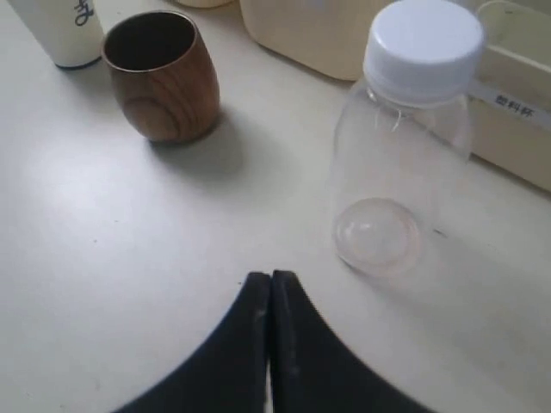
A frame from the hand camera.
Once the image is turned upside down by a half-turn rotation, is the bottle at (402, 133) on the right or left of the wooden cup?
left
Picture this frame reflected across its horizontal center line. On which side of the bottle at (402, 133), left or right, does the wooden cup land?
left
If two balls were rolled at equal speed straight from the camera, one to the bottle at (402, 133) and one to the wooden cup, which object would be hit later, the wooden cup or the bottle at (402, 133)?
the wooden cup
